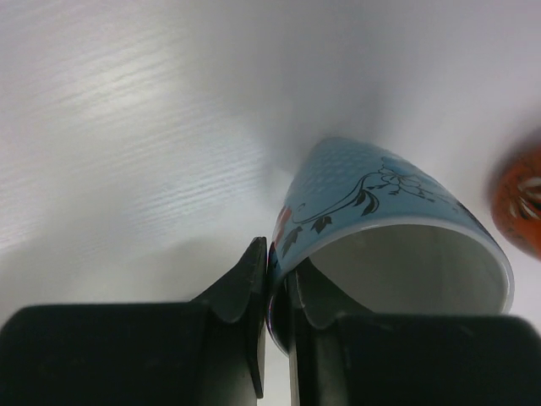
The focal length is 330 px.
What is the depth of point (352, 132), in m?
0.201
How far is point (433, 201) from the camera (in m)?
0.100
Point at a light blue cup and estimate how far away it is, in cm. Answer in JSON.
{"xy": [376, 224], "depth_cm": 9.2}
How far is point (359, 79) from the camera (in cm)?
18.3
